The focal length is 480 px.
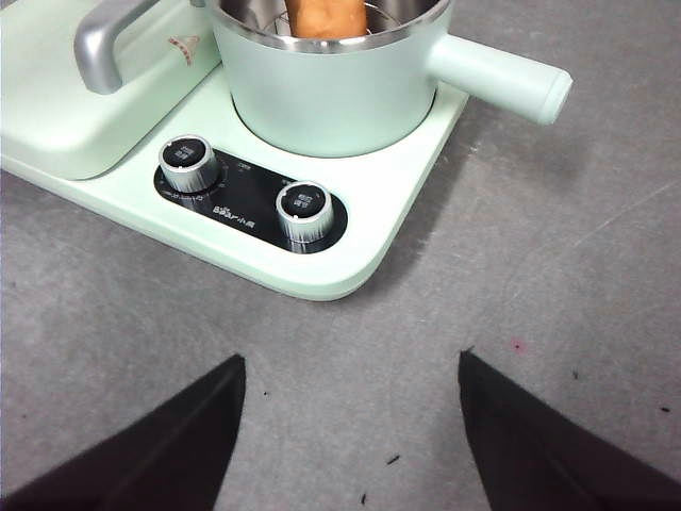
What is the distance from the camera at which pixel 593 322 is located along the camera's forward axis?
31.9cm

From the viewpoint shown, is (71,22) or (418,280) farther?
(71,22)

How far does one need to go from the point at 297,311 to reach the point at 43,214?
0.714ft

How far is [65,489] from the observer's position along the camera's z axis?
0.225 ft

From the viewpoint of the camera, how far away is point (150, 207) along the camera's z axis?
0.998 ft

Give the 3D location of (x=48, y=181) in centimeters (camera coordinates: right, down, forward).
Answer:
(-20.3, -4.9, 32.5)

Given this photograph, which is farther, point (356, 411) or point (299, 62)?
point (356, 411)

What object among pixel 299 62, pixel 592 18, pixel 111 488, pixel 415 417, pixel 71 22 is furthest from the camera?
pixel 592 18

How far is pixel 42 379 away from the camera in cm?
30.2

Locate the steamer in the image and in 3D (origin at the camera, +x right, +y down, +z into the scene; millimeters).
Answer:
(331, 89), at (-10, -95, 280)

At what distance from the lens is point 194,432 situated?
0.091 meters

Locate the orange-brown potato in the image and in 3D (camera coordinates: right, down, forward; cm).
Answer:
(327,16), at (-1.3, -14.2, 28.9)

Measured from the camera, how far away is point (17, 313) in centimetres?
32.7

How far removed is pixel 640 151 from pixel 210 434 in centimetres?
42.5

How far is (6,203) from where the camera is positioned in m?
0.378

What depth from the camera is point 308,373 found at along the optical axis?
0.302 m

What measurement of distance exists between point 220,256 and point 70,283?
128 mm

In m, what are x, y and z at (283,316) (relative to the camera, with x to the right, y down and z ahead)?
(-0.044, 0.043, 0.324)

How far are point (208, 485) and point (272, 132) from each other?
260 millimetres
